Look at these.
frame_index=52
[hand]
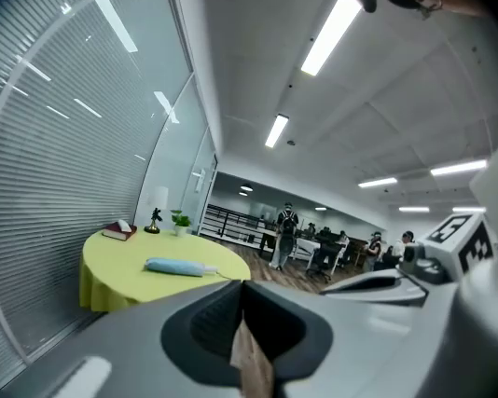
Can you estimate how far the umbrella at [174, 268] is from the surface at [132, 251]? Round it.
0.3 meters
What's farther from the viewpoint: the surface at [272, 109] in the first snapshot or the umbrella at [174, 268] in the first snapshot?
The surface at [272, 109] in the first snapshot
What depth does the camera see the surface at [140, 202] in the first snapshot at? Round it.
1.1 meters
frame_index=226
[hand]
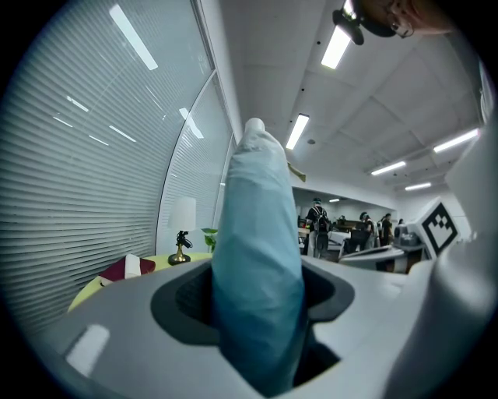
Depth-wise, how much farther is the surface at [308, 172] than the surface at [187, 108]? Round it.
3.2 meters
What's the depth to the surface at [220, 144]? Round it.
1.5 meters
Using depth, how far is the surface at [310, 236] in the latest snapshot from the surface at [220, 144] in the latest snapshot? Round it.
2.7 meters
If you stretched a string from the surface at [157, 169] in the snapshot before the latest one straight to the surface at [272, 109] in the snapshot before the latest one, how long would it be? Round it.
3.2 meters
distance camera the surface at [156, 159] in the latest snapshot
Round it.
0.6 meters
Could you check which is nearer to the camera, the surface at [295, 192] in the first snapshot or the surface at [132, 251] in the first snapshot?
The surface at [132, 251] in the first snapshot
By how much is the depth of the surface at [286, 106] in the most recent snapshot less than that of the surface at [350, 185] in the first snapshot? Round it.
2.4 meters
